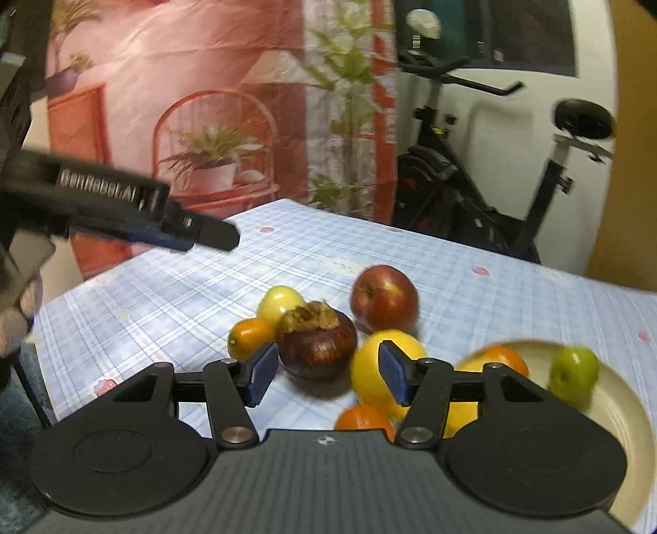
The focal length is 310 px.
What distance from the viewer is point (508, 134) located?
3.493ft

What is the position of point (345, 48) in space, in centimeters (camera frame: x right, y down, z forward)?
(6.3, -79.4, 86.2)

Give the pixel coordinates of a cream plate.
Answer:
(628, 427)

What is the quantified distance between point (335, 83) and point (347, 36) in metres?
0.198

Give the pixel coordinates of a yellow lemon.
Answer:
(376, 368)

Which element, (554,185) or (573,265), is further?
(573,265)

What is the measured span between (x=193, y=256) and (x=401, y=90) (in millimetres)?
1440

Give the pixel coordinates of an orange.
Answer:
(503,357)

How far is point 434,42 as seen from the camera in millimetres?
1247

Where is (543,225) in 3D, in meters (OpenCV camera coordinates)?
(0.802, -0.190, 0.934)

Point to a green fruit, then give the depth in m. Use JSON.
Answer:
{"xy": [573, 372], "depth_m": 0.155}

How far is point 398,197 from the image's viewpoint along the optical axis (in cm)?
134.7

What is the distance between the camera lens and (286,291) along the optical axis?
0.251 m

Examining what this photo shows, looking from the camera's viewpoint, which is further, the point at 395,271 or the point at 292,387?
the point at 395,271

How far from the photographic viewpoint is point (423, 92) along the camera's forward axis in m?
1.373

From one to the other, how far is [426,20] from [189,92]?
1.380 m

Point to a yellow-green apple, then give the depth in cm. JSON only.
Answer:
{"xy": [279, 302], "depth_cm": 24.2}

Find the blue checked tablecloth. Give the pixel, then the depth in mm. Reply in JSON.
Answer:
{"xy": [164, 296], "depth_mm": 330}

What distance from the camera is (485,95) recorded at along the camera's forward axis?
1.069 m

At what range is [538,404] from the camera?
0.193ft

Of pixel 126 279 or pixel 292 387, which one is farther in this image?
pixel 126 279

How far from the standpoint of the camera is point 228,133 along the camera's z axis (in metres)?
0.830

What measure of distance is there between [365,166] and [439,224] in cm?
37.6
